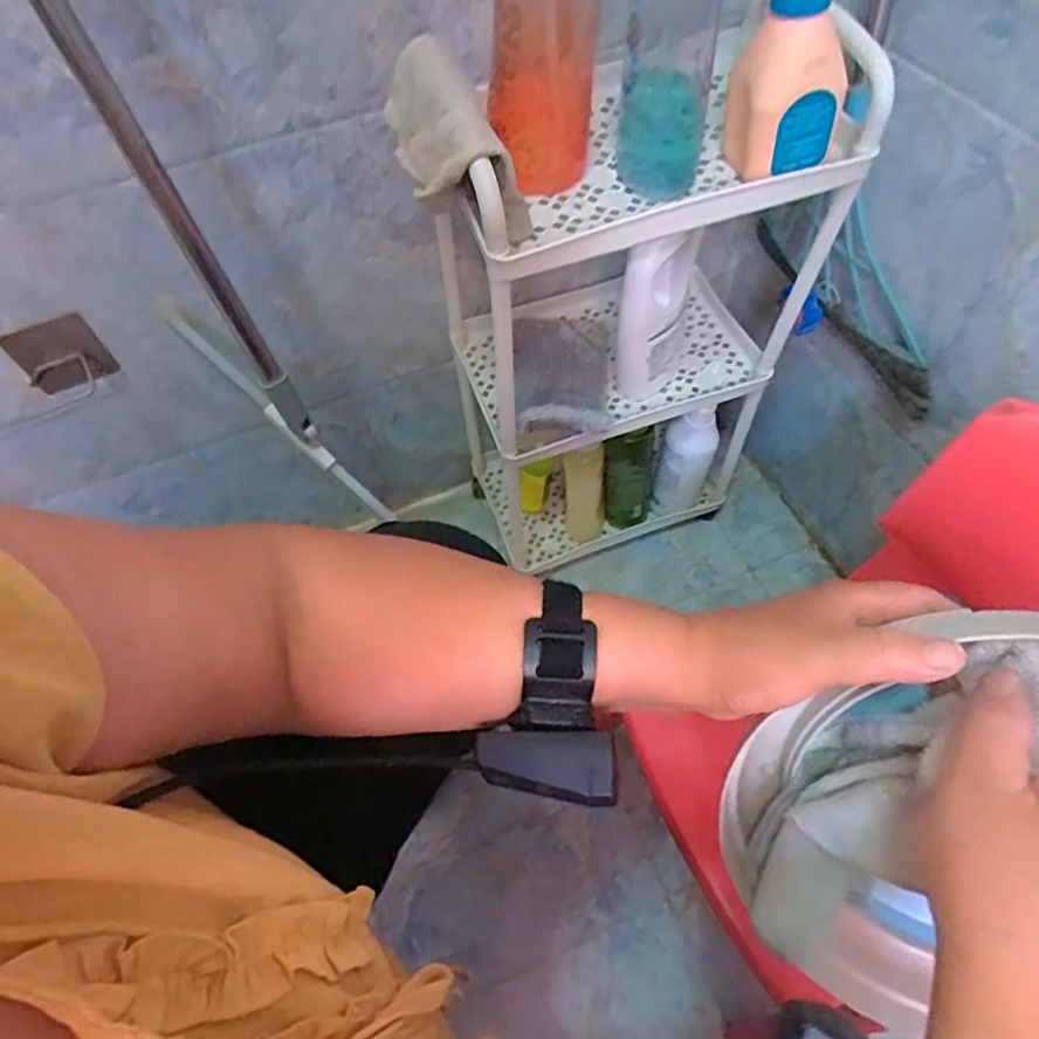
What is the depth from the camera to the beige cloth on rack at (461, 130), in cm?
47.6
